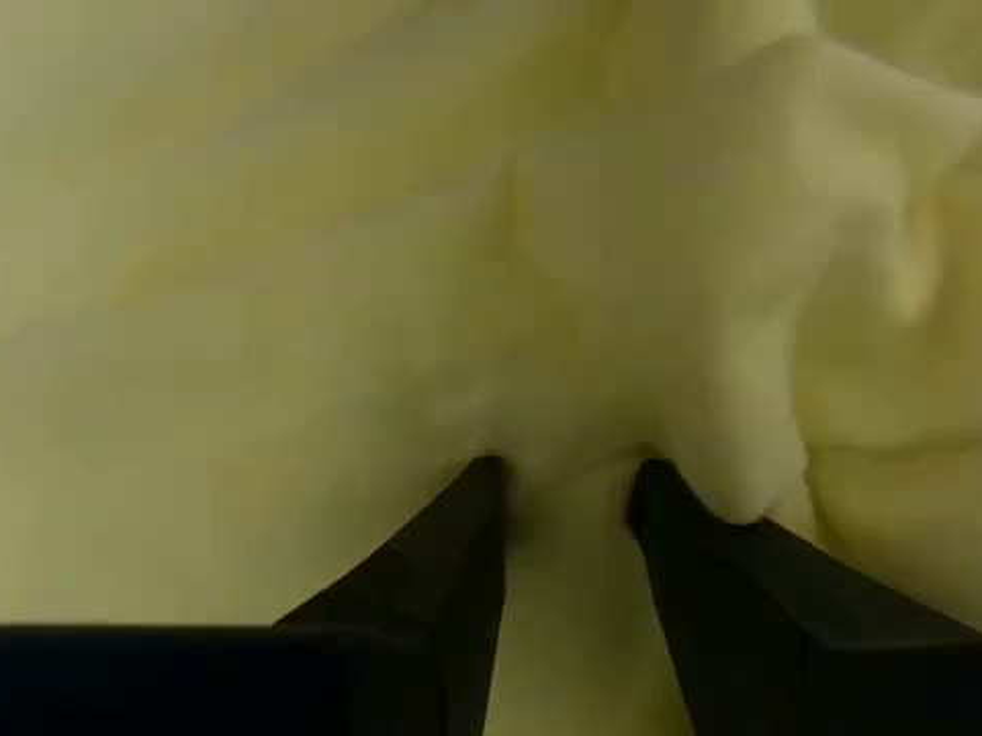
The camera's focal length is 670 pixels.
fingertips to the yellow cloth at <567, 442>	0.8 cm
